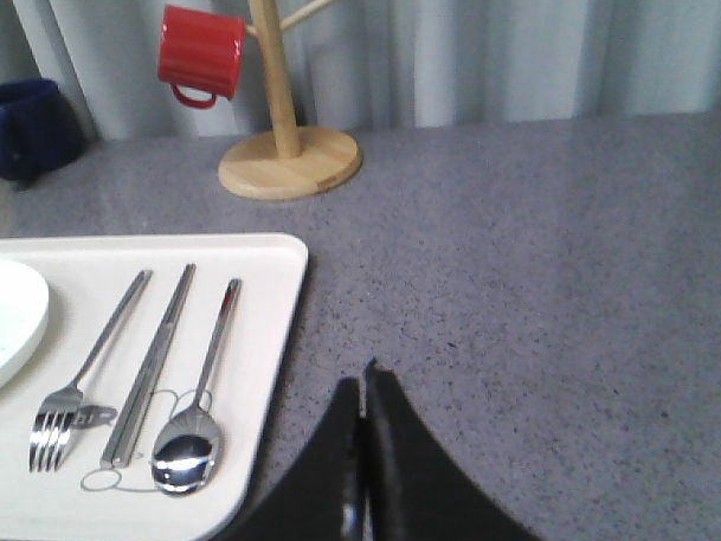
How do point [624, 211] and point [272, 410] compare, which is closer to the camera? Reply in plain English. Answer: Point [272, 410], it seems.
Distance of point [587, 256] from the lens? A rough figure will do. Reply in plain English. Answer: 45cm or so.
Hey, which is nearer the camera, point [683, 32] or point [348, 519]? Reply in plain English. Answer: Closer: point [348, 519]
Tell me the distance from the viewpoint to point [69, 488]. A rough figure will do. Reply in plain English. Answer: It's about 32cm away.
Depth estimate for point [438, 195], please. A rough figure will do. Reply in plain English. Answer: About 54cm.
